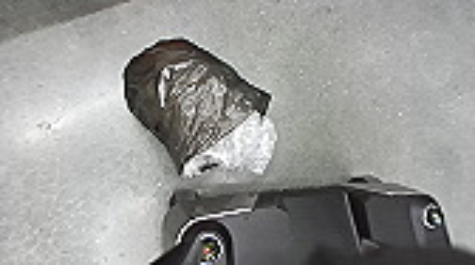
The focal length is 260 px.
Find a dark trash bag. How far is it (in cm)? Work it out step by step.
Pixel: (190, 97)
Endpoints: (153, 45), (224, 133)
Size in the image = √((224 − 153)² + (133 − 45)²) = 113 px
Physical size ≈ 25.6 cm
Depth = focal length × physical size / size in the image = 260 × 25.6 / 113 = 58.9 cm
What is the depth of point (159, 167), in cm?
73.7
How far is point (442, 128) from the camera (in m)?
1.09
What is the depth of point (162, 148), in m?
0.74
